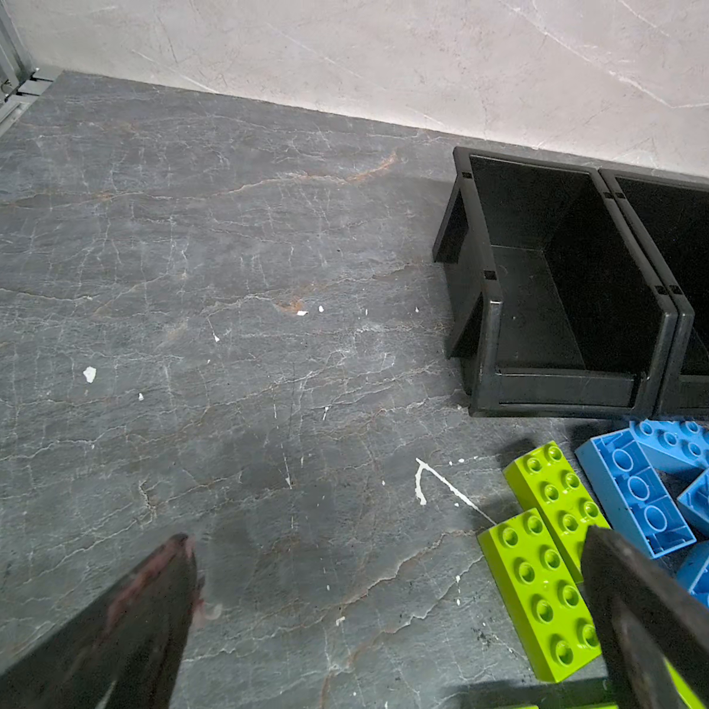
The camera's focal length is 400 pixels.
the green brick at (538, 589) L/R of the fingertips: Right
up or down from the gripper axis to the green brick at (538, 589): Down
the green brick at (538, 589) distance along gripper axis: 6cm
